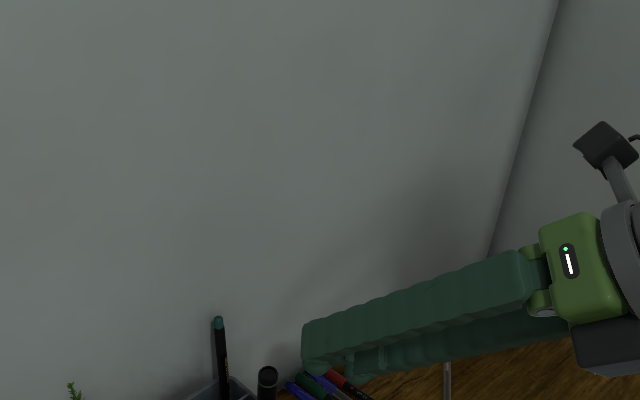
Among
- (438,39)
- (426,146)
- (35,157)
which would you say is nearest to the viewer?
(35,157)

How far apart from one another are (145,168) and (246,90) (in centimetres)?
9.0

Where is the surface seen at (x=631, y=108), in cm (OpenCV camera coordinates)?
(35.5, -10.4, 58.2)

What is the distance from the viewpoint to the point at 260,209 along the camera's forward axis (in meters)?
0.425

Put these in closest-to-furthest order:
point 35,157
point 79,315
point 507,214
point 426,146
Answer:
1. point 35,157
2. point 79,315
3. point 426,146
4. point 507,214

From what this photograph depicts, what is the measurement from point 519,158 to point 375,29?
364mm

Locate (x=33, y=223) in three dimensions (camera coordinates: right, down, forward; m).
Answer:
(-0.171, 0.014, 0.306)

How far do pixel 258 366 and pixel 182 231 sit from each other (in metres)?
0.197

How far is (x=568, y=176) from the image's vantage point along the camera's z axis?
0.655 meters

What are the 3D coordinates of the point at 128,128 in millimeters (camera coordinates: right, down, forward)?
(-120, -45, 321)

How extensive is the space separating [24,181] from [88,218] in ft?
0.152

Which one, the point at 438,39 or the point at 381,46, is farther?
the point at 438,39

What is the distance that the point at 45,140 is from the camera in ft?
0.956

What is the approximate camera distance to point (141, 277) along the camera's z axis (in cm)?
37.3

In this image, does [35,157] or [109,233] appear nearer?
[35,157]

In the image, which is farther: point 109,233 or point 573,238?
point 109,233

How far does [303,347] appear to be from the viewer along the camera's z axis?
39.1 cm

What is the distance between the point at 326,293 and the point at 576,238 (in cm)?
31.5

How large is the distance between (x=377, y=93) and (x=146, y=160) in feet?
0.723

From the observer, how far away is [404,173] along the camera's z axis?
1.784 feet

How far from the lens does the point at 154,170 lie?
0.345 m

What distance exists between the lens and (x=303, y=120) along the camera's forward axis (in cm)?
41.7

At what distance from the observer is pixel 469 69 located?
1.791ft
